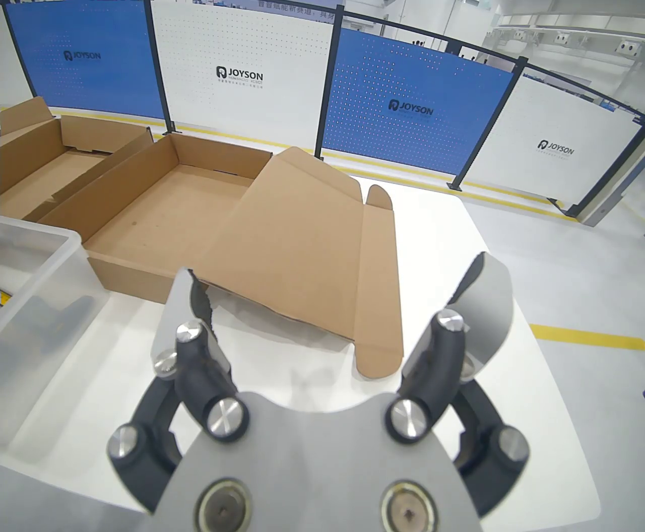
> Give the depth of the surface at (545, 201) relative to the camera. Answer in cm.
252.3 cm.
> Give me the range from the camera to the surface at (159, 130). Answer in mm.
2294 mm.
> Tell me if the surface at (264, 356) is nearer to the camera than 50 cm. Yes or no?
Yes.
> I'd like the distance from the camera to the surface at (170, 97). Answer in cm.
213.4 cm.
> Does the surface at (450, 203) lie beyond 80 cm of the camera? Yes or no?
No.
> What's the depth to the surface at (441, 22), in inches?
78.6 in.
